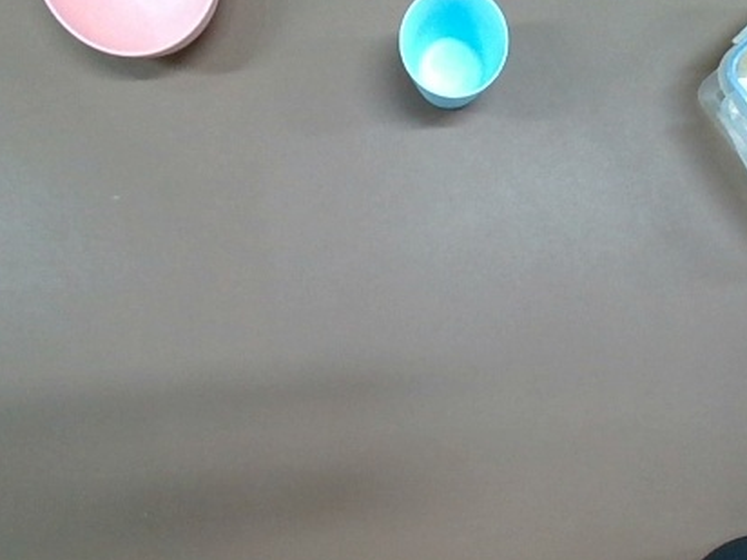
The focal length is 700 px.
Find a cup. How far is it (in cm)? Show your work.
Pixel: (455, 37)
Edges: (407, 72), (500, 13)
Span in pixels = sqrt((500 - 407)**2 + (72 - 13)**2) = 110 px
Real span ~ 8.2 cm
Distance = focal length * real span / span in pixels = 700 * 8.2 / 110 = 52.2 cm
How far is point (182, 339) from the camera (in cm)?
60.2
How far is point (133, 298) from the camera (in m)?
0.60
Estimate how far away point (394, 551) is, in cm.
63.6
